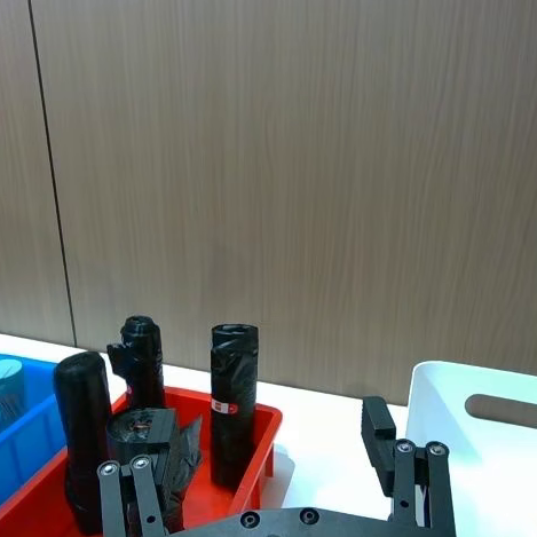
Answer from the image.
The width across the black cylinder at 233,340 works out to 40 millimetres.
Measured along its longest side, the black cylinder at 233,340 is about 163 millimetres.
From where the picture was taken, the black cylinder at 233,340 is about 418 millimetres away.
